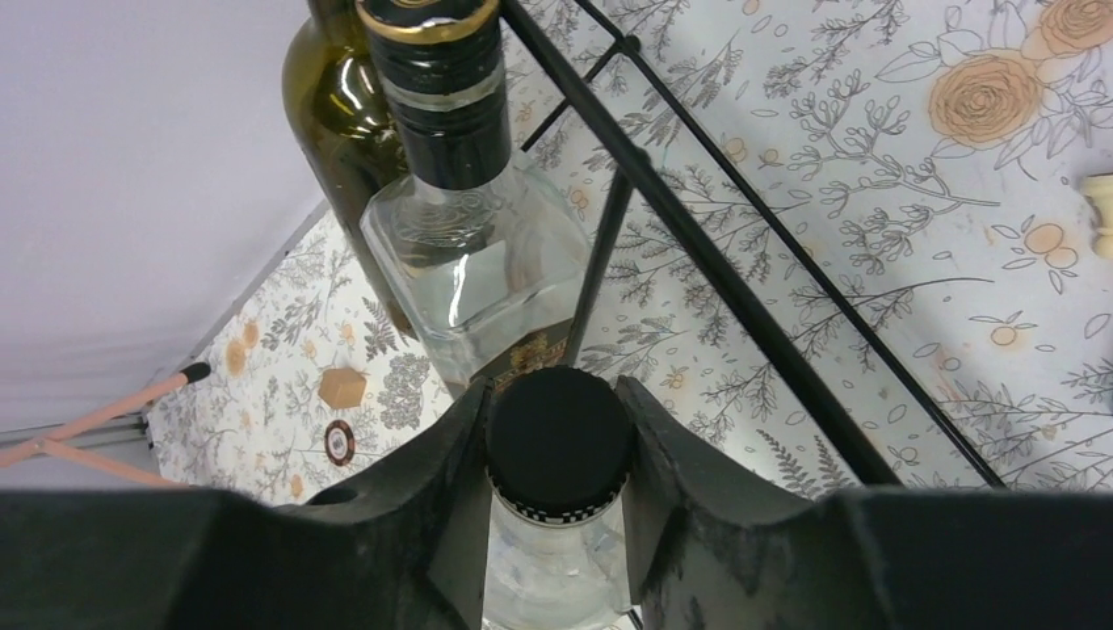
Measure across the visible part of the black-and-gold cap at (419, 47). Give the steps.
Real size ≈ 2.6 cm
Edges: (372, 47), (499, 47)
Size in the image = 499 - 372 = 127 px
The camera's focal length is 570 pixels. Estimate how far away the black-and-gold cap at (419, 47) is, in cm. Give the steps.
Distance = focal length * real size / size in the image = 570 * 2.6 / 127 = 11.7 cm
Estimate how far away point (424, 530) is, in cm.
7.0
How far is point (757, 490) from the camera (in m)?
0.08
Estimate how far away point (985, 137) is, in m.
0.24
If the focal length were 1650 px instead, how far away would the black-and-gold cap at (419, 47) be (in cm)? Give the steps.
Distance = focal length * real size / size in the image = 1650 * 2.6 / 127 = 33.8 cm
